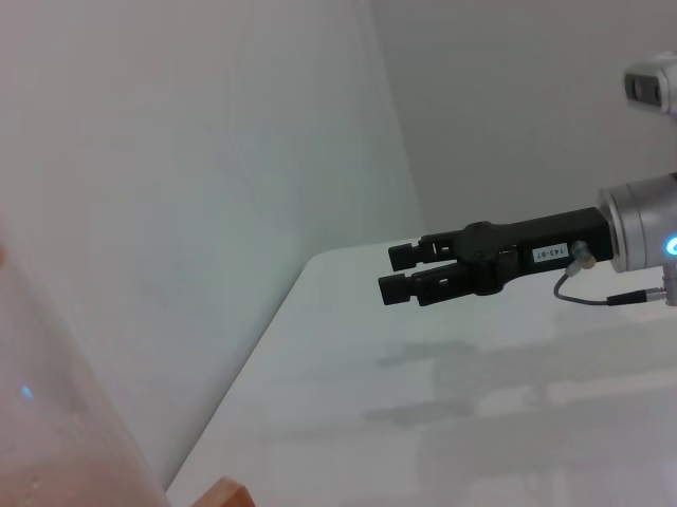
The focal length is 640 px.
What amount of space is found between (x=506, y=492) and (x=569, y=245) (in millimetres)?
118

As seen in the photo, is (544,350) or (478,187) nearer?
(544,350)

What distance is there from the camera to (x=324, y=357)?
0.441 metres

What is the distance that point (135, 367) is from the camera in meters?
0.365

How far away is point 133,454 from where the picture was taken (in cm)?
35.2

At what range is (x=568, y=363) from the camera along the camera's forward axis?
0.363 m

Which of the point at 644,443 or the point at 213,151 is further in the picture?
the point at 213,151

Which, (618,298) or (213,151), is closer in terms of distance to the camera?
(618,298)

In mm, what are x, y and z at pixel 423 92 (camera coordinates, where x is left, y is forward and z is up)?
(-106, 736, 187)

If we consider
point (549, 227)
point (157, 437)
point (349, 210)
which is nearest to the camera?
point (549, 227)

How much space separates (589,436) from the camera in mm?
315

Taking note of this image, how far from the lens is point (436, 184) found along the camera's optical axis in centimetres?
78.8

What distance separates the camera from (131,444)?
0.353 metres

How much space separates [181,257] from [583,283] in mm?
261

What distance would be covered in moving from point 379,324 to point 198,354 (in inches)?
4.97

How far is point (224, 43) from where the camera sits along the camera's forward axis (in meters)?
0.478

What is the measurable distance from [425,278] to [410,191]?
21.53 inches

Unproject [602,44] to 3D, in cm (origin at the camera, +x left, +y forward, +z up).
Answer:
(-27.5, 65.8, 21.4)

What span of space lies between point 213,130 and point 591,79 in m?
0.428

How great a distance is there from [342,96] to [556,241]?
419 millimetres

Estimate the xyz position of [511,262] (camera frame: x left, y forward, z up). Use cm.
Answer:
(-8.1, 29.1, -0.3)

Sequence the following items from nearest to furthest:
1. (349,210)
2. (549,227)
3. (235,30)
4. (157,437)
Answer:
(549,227), (157,437), (235,30), (349,210)

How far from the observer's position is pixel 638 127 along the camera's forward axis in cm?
68.3
